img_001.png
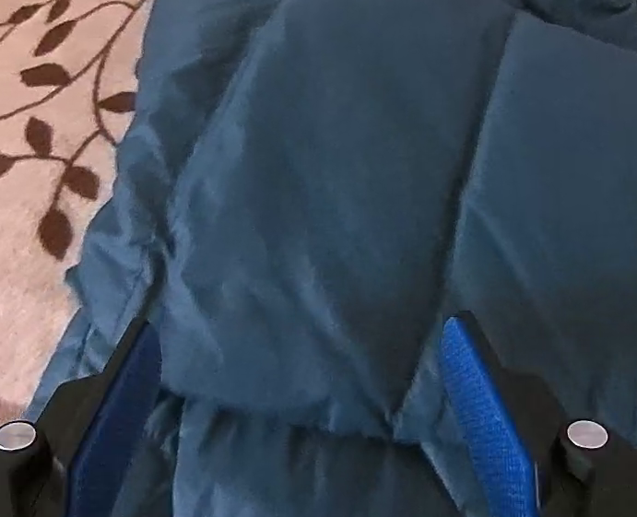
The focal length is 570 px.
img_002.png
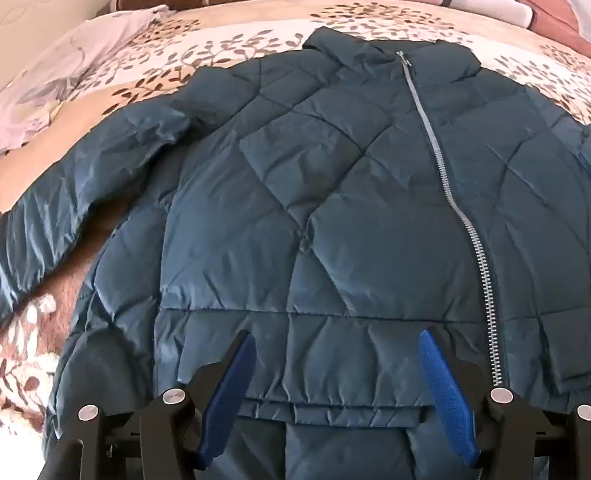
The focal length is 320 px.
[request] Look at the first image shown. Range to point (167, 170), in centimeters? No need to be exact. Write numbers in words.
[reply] eighteen centimetres
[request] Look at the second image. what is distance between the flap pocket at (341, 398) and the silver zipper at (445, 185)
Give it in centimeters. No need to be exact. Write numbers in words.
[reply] eighteen centimetres
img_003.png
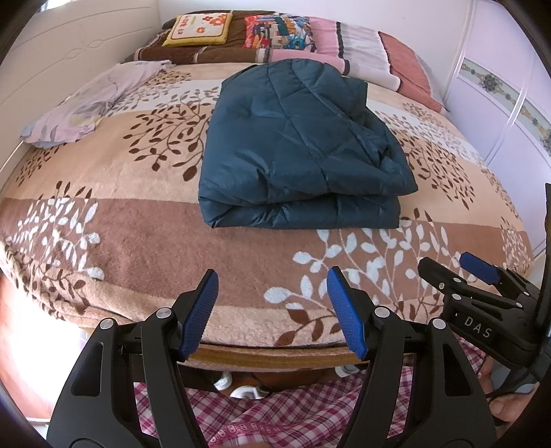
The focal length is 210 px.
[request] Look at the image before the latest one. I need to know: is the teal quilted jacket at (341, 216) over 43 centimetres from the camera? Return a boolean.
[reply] false
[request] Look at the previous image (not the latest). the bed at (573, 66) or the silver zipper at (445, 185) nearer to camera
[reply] the silver zipper
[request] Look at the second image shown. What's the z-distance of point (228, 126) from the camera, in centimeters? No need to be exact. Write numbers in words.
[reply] twenty-seven centimetres
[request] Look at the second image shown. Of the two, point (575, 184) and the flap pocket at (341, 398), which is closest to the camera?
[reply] the flap pocket at (341, 398)
